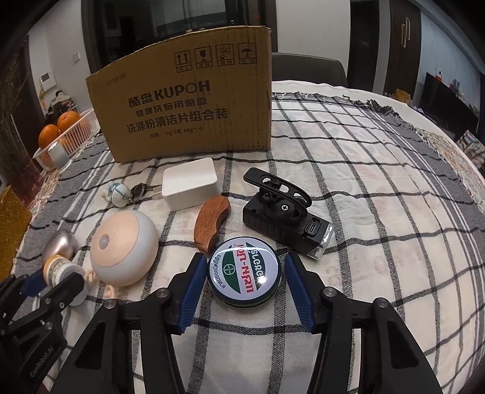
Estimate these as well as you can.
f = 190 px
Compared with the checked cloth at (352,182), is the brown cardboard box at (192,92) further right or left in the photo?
Left.
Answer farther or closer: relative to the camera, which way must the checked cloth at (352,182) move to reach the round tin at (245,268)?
Closer.
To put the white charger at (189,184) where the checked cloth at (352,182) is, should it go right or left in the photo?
Right.
